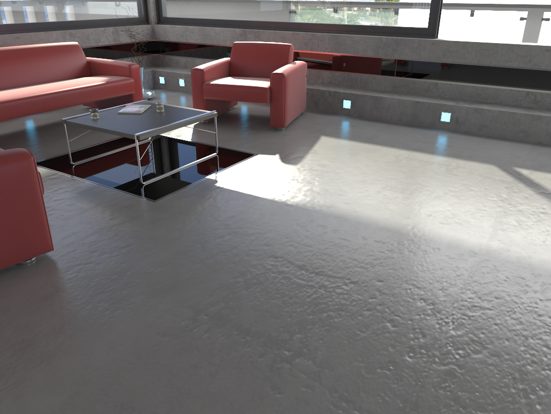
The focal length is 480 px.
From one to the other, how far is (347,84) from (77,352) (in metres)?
5.31

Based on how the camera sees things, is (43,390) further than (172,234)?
No

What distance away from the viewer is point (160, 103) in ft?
15.2

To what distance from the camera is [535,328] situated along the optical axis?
231 cm

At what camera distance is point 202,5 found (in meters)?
7.60

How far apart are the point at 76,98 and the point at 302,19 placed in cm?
333

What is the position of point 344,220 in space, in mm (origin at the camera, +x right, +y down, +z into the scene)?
(492, 98, 3397)

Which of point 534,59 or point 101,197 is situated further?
point 534,59

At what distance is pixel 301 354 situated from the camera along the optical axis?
2139 mm

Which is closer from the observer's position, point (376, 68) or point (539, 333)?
point (539, 333)

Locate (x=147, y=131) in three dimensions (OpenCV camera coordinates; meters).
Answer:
(-1.05, -0.62, 3.92)

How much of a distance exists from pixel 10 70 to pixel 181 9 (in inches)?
131

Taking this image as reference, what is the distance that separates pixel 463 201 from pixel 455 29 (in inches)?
205

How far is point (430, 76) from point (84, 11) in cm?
507

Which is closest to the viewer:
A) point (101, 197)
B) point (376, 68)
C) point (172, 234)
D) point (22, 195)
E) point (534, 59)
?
point (22, 195)

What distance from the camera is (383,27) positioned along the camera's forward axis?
20.1ft

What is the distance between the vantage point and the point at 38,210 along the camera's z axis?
9.03 feet

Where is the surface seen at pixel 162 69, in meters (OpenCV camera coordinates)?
(-1.86, -2.26, 7.87)

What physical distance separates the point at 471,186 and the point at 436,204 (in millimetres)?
567

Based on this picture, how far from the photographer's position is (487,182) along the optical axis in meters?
4.10

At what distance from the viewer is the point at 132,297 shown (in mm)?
2535

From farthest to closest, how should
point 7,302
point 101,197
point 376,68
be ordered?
point 376,68 > point 101,197 > point 7,302

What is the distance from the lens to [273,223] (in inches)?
132
